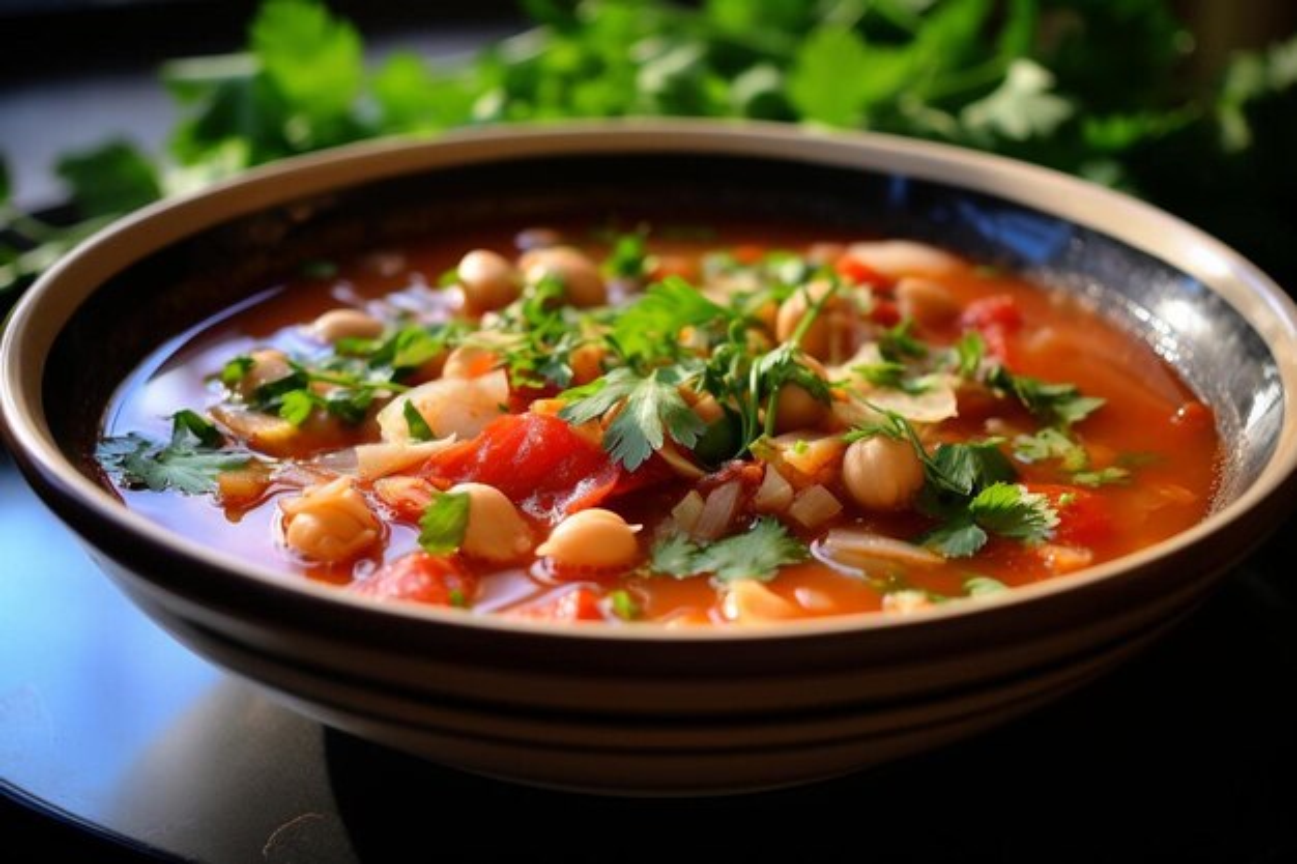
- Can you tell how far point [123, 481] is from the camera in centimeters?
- 26.7 cm
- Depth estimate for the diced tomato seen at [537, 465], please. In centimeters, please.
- 26.5 cm
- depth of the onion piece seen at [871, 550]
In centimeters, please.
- 25.5 cm
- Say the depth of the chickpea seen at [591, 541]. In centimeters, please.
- 25.0 cm
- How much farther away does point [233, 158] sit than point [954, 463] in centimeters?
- 12.3 cm
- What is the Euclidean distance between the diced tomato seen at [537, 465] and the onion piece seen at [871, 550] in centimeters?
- 4.0 cm
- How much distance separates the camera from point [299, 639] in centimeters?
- 21.2 cm
